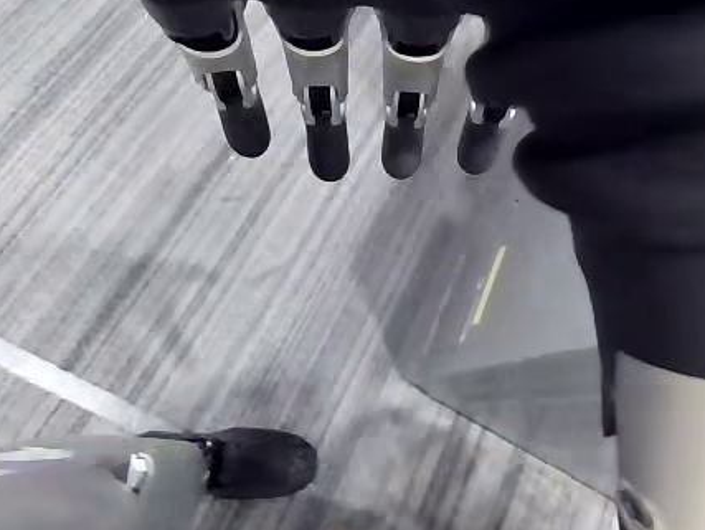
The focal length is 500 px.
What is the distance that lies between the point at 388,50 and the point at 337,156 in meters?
0.059

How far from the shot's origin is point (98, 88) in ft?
2.079

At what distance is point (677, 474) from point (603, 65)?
0.059 meters

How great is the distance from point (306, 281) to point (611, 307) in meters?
0.539

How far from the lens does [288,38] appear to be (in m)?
0.140

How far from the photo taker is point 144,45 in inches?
25.80

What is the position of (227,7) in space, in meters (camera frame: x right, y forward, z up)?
(-0.028, 0.115, 0.058)

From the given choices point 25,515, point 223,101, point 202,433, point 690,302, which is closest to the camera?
point 690,302

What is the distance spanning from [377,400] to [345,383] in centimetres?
4.0

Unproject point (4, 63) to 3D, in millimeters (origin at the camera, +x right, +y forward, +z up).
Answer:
(-395, 629, 233)

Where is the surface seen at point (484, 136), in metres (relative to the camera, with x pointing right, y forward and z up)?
(0.040, 0.144, 0.039)

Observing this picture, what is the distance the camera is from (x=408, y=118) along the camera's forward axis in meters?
0.161

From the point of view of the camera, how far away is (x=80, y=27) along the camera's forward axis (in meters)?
0.652

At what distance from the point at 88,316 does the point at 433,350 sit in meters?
0.370

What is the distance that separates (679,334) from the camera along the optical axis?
6.0cm

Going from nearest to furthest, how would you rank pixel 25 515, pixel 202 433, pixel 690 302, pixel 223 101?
pixel 690 302 → pixel 223 101 → pixel 25 515 → pixel 202 433

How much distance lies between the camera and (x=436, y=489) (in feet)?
1.850

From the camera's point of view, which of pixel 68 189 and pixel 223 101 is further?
pixel 68 189

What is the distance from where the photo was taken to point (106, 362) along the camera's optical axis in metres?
0.553

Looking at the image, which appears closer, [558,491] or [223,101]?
[223,101]

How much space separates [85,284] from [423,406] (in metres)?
0.387

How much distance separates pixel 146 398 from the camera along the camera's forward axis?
54.9 cm

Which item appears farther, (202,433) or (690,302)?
(202,433)
